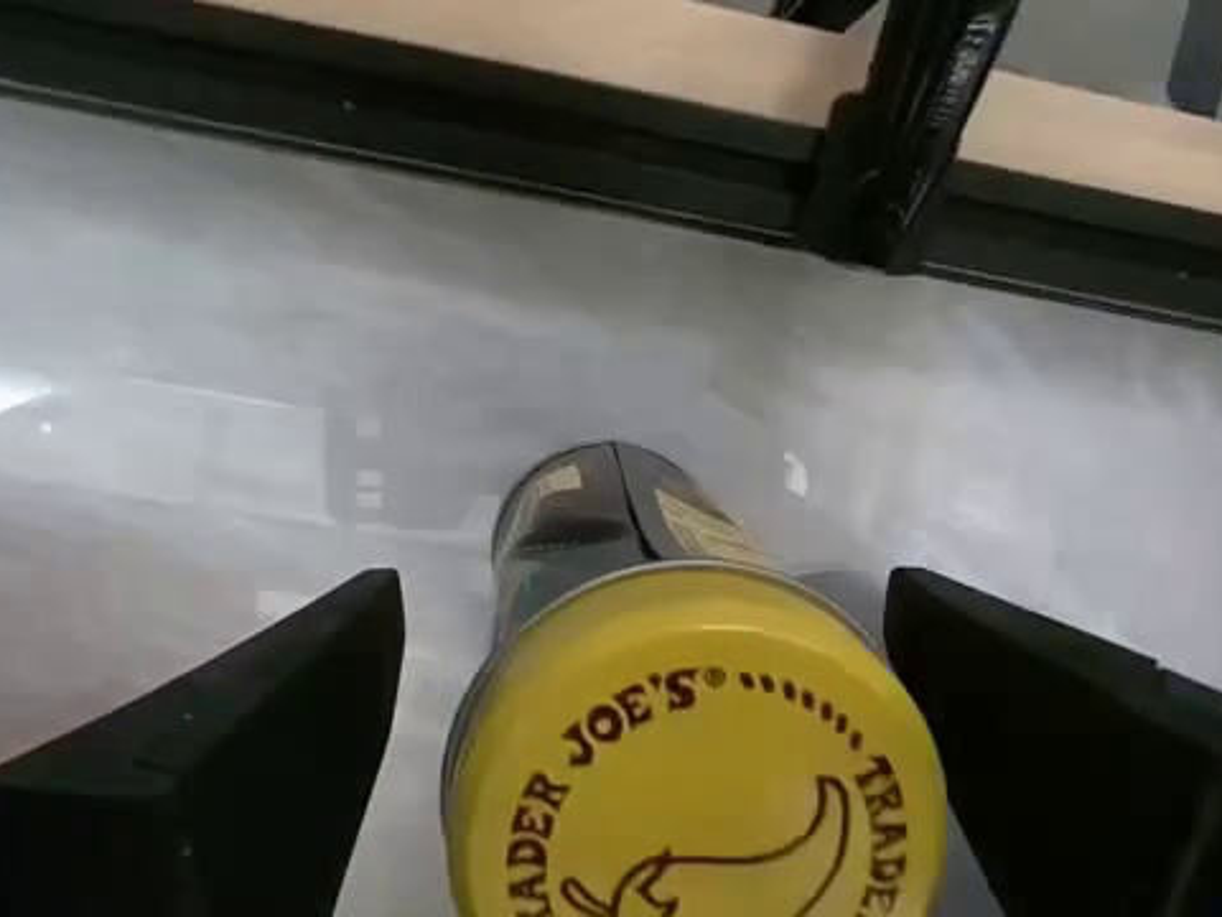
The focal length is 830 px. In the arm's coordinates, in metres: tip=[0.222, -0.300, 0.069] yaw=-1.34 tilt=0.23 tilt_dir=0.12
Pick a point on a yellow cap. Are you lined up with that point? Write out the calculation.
Yellow cap: at (698, 773)
Spot straight below the gripper: (658, 601)
Gap right in the picture ≈ 0.000 m
Gap up in the picture ≈ -0.005 m
Picture right, in the arm's axes = (cos(yaw), sin(yaw)) = (cos(-1.34), sin(-1.34)) = (0.229, -0.973)
Picture up, in the arm's axes = (-sin(yaw), cos(yaw)) = (0.973, 0.229)
Move = gap right * picture right + gap up * picture up = 0.000 * (0.229, -0.973) + (-0.005) * (0.973, 0.229) = (-0.005, -0.001) m
Target = tip + move = (0.222, -0.300) + (-0.005, -0.001) = (0.217, -0.301) m
Distance to move = sqrt((-0.005)^2 + (-0.001)^2) = 0.005 m
Lined up (within 0.02 m)? 0.005 < 0.02, so yes
